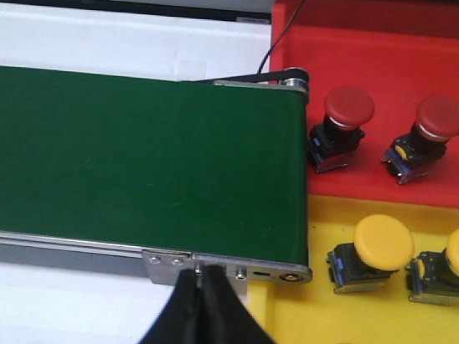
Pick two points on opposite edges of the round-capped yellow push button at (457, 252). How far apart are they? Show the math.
Actual span ≈ 2.9 cm
Edge pixels: (457, 230), (457, 274)
Apparent span = 274 - 230 = 44 px
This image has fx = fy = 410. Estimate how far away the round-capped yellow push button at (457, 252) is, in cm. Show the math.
Distance from the camera = focal length × actual span / apparent span = 410 × 2.9 / 44 = 27.0 cm
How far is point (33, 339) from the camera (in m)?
0.317
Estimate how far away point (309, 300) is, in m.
0.327
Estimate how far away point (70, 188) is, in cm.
29.9
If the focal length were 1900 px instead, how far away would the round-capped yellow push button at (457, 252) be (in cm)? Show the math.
Distance from the camera = focal length × actual span / apparent span = 1900 × 2.9 / 44 = 125.2 cm
